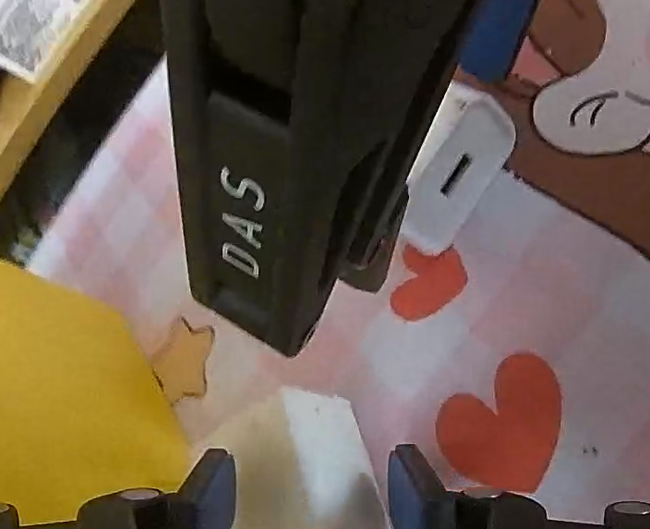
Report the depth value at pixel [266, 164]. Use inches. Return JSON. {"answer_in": 2.5}
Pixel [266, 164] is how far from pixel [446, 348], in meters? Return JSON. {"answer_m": 0.122}
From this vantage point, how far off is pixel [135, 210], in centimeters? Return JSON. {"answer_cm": 30.0}
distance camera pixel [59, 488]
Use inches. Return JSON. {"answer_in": 6.2}
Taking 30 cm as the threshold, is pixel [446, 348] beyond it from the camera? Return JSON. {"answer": false}
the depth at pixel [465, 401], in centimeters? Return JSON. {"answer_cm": 16.7}
